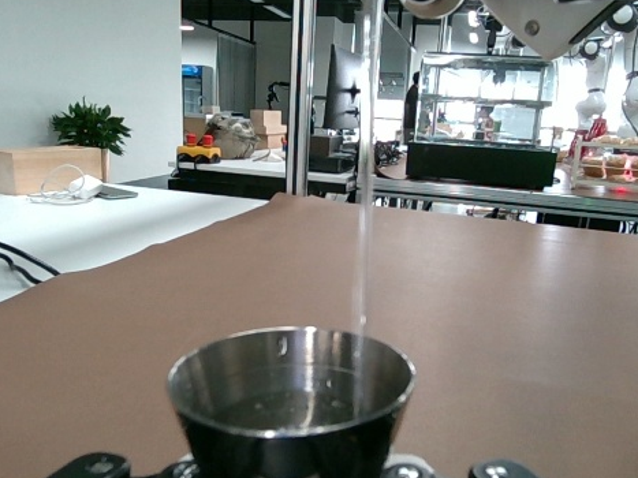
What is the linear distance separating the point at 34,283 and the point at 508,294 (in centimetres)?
56.0

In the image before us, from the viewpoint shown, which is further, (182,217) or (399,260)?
(182,217)

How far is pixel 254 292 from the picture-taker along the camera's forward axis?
1.989 feet

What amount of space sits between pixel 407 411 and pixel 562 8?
275 mm

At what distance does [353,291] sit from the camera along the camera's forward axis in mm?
625

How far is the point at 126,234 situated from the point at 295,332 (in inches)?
30.84

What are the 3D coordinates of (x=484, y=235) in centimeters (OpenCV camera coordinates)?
(30.5, -0.6, 96.1)

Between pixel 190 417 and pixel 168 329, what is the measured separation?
1.279ft

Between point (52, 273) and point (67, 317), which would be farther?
point (52, 273)

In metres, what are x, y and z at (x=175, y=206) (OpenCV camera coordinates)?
(-0.302, -0.068, 1.139)

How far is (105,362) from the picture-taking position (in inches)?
16.75

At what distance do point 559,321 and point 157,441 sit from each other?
42.4 centimetres

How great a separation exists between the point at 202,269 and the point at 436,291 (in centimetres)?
29.4

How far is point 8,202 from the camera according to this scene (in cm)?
110.1

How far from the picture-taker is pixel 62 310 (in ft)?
1.730

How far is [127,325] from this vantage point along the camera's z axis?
1.641ft

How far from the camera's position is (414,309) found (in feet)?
1.880

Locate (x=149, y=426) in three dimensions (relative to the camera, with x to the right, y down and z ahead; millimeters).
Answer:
(-109, 121, 344)

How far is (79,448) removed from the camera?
31.9 cm

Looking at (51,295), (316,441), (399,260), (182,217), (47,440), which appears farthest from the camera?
(182,217)

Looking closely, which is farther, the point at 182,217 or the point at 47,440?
the point at 182,217

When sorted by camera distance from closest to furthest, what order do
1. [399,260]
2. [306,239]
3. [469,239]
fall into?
1. [399,260]
2. [306,239]
3. [469,239]

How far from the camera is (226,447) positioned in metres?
0.116
